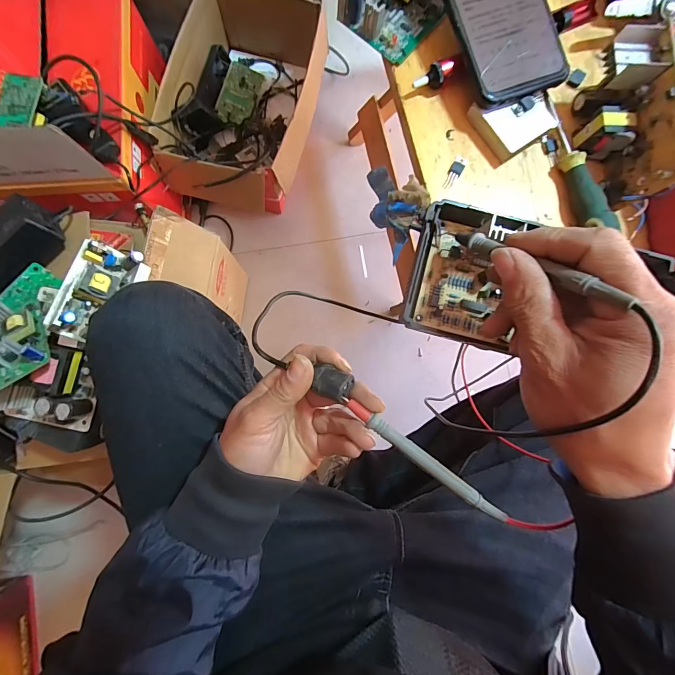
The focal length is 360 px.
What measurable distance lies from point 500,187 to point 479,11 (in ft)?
0.44

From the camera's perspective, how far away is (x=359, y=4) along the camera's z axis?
0.29m

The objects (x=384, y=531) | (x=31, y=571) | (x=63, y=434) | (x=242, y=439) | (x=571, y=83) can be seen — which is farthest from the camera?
(x=31, y=571)

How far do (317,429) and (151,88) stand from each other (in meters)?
0.78

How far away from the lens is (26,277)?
45.9 centimetres

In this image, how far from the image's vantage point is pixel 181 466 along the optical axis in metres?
0.31

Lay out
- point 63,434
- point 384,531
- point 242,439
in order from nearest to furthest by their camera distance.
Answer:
point 242,439, point 384,531, point 63,434

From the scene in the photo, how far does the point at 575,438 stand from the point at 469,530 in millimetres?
267

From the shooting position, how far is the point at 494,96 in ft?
0.92

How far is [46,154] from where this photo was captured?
0.55 m

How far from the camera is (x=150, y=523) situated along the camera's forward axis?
28.4cm

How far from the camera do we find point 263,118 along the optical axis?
782 millimetres

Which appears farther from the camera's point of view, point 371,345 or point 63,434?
point 371,345

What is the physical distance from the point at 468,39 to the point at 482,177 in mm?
103

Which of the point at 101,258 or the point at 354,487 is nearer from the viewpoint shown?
the point at 101,258

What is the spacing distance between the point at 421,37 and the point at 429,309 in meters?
0.24

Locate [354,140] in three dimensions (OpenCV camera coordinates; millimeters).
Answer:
(38, -474, 849)

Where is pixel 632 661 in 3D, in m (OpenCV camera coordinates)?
(0.159, 0.175, 0.209)

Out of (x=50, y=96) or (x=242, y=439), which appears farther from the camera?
(x=50, y=96)

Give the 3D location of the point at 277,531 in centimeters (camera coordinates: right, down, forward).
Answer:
(-5.8, 18.2, 34.6)

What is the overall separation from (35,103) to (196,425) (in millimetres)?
559

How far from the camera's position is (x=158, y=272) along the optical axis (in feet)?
1.56

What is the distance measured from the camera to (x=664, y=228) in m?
0.29
